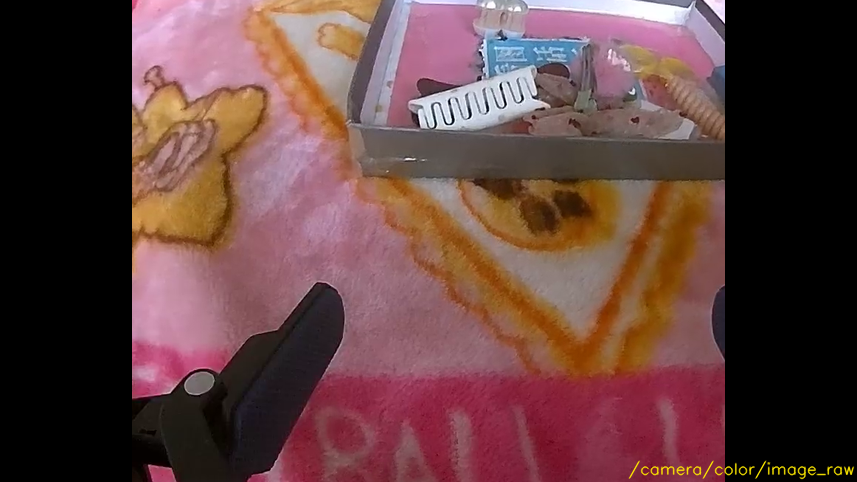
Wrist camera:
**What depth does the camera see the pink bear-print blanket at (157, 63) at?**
344 millimetres.

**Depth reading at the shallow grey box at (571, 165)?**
249 millimetres.

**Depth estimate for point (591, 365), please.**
199 millimetres.

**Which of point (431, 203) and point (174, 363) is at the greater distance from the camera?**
Point (431, 203).

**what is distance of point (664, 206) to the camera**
246 millimetres.

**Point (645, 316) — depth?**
210 millimetres.

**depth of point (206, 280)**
222 millimetres.

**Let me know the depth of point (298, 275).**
229 millimetres.

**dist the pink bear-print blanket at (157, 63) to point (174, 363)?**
286 millimetres.

